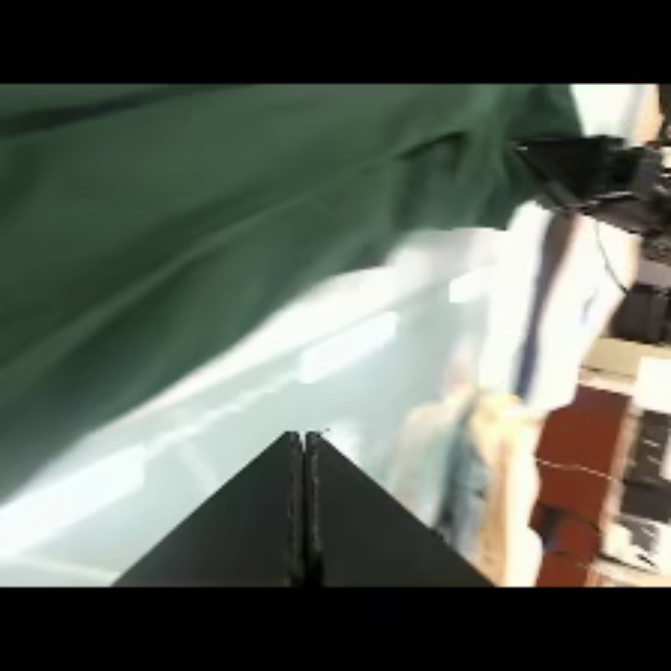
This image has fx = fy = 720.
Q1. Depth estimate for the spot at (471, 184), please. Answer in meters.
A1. 0.604 meters.

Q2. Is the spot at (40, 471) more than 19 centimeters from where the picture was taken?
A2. Yes.

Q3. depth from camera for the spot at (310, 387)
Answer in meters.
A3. 0.461 meters.

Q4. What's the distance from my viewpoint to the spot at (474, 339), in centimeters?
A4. 81.0 centimeters.

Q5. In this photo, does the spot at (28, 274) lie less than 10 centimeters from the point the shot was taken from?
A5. No.

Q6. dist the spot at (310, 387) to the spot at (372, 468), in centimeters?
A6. 16.6 centimeters.

